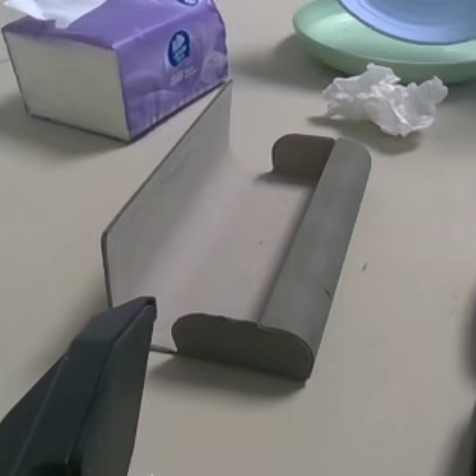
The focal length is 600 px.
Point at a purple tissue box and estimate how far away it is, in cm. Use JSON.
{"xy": [134, 59], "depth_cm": 36.3}
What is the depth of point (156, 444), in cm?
22.0
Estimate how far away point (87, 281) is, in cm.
28.8
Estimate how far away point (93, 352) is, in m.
0.098
